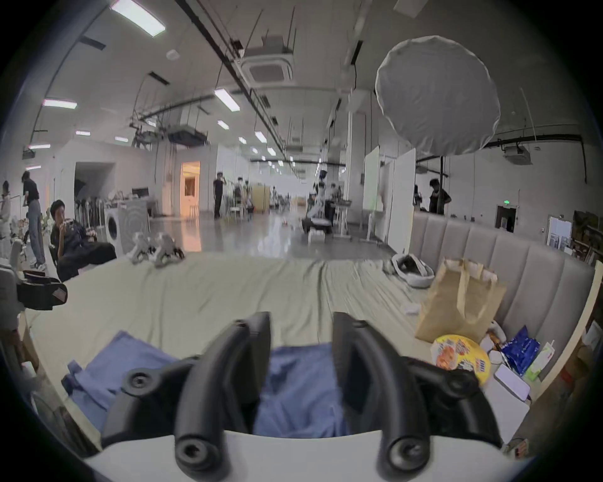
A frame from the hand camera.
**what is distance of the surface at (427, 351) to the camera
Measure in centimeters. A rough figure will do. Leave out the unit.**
36

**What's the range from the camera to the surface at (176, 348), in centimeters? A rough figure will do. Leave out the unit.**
33

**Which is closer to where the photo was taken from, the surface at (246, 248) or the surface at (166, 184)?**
surface at (246, 248)

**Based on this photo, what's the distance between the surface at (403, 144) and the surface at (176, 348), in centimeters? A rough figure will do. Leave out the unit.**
817

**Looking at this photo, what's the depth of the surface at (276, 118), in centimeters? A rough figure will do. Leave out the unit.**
648

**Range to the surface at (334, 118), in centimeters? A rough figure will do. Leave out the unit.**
588

